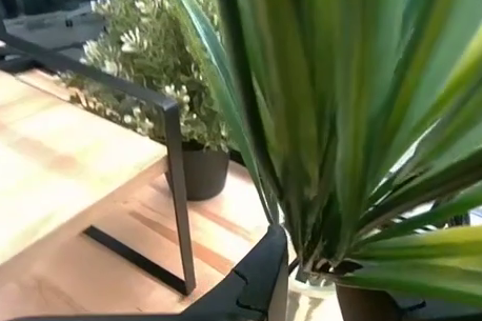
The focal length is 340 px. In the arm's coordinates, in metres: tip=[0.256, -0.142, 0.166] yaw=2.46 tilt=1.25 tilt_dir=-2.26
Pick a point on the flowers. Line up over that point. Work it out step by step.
Flowers: pixel (360, 128)
Where the gripper would land: (305, 305)
Offset right in the image: about 0.002 m
Offset up in the image: about -0.015 m, after correcting for the viewing angle (in raw pixels, the point is above the landing spot)
Image right, in the arm's axes = (cos(yaw), sin(yaw)) = (cos(2.46), sin(2.46)) = (-0.777, 0.630)
Image up, in the arm's axes = (-sin(yaw), cos(yaw)) = (-0.630, -0.777)
Move = offset right * image right + offset up * image up = 0.002 * (-0.777, 0.630) + (-0.015) * (-0.630, -0.777) = (0.008, 0.013) m
New position = tip + move = (0.256, -0.142) + (0.008, 0.013) = (0.264, -0.129) m
Distance to move = sqrt(0.008^2 + 0.013^2) = 0.015 m
Lined up already (within 0.02 m)? 0.015 < 0.02, so yes
